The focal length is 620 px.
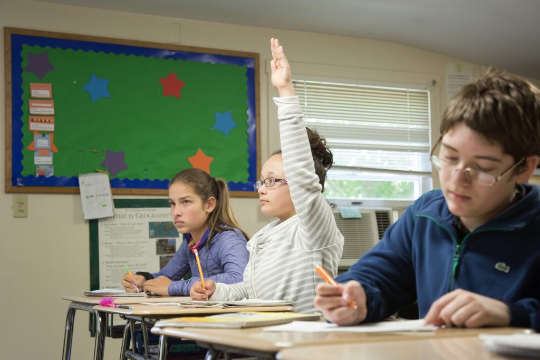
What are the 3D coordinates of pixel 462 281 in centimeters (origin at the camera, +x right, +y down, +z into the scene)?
(33, 18, 107)

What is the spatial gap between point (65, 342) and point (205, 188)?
3.56 ft

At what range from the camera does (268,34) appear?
4199 mm

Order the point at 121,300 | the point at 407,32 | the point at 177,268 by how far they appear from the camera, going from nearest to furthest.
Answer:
the point at 121,300 < the point at 177,268 < the point at 407,32

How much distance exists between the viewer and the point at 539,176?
3.96 meters

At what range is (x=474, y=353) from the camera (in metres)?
0.66

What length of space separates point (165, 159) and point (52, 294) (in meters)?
1.03

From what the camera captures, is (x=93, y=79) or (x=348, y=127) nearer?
(x=93, y=79)

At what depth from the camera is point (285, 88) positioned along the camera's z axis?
5.45ft

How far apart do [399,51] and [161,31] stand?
1.78 m

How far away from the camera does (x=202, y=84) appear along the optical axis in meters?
3.98

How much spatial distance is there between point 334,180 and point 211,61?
1.18 meters

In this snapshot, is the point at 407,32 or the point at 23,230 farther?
the point at 407,32

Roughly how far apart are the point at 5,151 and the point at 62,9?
92 cm

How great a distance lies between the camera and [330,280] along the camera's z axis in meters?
1.12

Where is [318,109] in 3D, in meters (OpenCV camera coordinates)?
(0.34, -0.50, 4.35)

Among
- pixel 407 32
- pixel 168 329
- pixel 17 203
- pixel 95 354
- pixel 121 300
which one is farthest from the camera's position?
pixel 407 32

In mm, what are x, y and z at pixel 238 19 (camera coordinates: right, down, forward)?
(-204, -1046, 4012)

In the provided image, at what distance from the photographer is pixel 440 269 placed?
1116mm

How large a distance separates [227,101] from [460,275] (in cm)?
309

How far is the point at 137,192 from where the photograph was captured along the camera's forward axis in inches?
148

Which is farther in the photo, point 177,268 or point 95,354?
point 177,268

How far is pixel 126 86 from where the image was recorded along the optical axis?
382 cm
